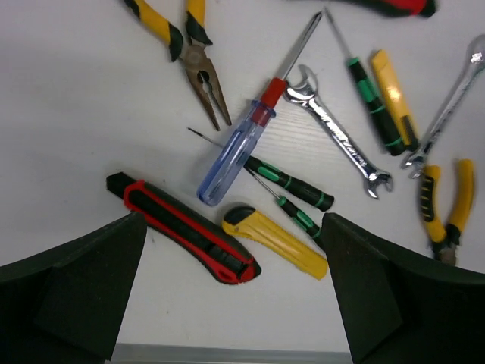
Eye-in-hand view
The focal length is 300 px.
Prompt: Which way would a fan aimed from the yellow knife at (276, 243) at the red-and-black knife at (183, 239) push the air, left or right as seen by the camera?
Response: Left.

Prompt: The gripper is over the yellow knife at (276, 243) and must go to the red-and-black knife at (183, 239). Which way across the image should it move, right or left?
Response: Left.

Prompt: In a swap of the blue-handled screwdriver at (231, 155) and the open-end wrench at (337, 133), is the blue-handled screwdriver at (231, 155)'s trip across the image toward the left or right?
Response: Right.

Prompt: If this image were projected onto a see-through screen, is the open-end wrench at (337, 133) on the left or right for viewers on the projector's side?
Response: Right.

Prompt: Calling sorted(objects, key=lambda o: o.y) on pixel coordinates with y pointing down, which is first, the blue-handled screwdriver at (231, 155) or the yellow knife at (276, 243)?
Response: The blue-handled screwdriver.

